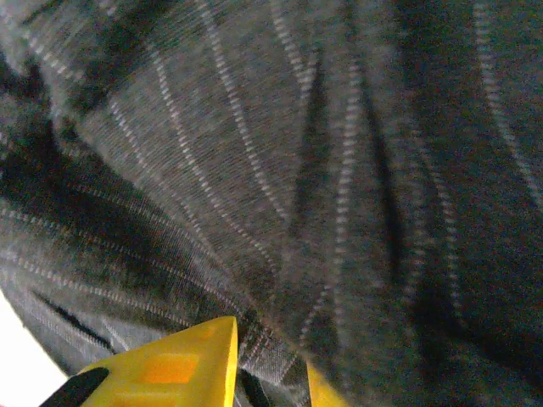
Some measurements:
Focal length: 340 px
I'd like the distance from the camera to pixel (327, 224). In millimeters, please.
approx. 75 mm
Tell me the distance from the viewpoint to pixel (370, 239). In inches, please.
approx. 2.8 in
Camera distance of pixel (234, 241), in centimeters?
approx. 9.4 cm
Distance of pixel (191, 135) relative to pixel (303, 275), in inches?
approx. 1.8 in
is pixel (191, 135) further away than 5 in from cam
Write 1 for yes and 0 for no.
0
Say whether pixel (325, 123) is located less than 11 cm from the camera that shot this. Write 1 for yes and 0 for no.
1
